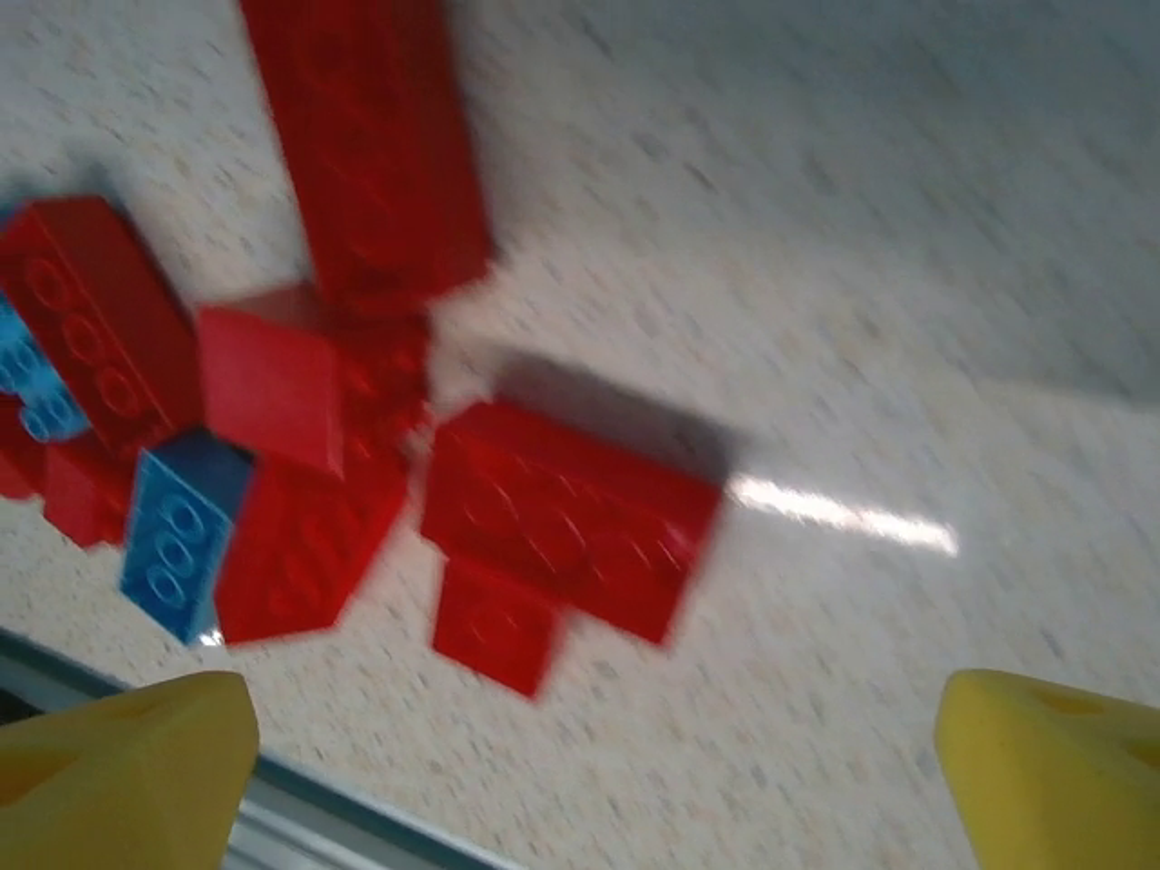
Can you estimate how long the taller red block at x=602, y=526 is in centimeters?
Maybe 6.1 cm.

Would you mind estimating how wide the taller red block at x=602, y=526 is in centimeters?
Roughly 3.5 cm.

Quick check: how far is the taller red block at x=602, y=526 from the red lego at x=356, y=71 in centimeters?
Roughly 9.9 cm in a straight line.

